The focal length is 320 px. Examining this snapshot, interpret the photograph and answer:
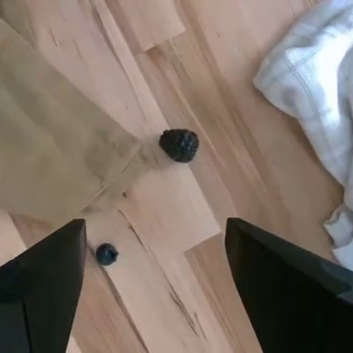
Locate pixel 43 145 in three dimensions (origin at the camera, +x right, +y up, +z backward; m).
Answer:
(-0.093, 0.022, -0.212)

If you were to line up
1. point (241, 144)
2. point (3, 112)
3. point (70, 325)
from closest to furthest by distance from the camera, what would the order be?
point (70, 325) → point (3, 112) → point (241, 144)

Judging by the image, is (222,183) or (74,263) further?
(222,183)

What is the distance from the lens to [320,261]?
7.9 cm

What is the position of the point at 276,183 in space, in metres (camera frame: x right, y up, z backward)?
(0.072, -0.005, -0.250)

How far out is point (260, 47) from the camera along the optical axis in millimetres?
248

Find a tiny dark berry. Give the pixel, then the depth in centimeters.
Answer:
(106,256), 21.8 centimeters

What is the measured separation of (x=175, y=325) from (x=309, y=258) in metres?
0.184

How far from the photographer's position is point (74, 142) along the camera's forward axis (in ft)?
0.710

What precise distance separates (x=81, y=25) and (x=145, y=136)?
0.094m

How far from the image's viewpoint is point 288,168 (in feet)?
0.825

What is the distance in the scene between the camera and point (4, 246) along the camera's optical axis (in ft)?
0.700

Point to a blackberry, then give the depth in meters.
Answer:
[179,146], 0.218 meters

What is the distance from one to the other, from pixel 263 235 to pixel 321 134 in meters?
0.158

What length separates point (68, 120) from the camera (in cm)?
21.6

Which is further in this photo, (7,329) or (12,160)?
(12,160)

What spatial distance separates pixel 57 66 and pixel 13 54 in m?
0.031

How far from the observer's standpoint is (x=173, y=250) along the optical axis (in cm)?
23.6

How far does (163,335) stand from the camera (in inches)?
9.25
